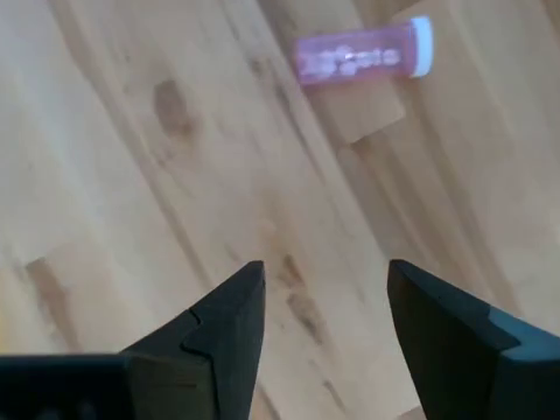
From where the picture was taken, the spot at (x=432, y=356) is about 78mm away.
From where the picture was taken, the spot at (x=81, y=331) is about 208mm away.
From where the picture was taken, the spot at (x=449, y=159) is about 195mm away.
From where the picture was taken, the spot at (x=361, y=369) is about 202mm away.
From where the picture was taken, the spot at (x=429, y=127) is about 194mm away.
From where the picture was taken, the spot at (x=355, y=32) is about 193mm away.
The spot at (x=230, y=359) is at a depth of 68mm.
